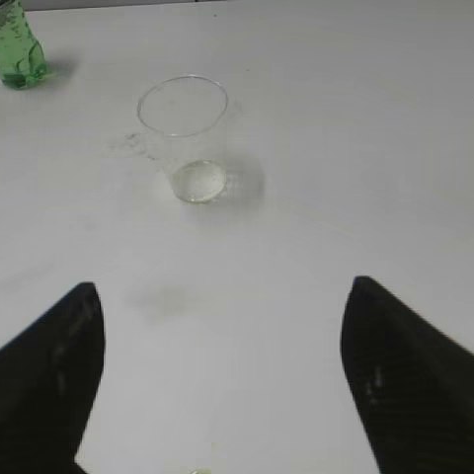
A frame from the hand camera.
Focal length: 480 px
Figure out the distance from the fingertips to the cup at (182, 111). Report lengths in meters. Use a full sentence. The cup at (182, 111) sits 0.320 metres from the gripper's fingertips.
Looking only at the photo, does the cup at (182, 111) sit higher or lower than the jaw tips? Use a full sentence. In the photo, the cup at (182, 111) appears higher than the jaw tips.
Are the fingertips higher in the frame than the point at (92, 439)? Yes.
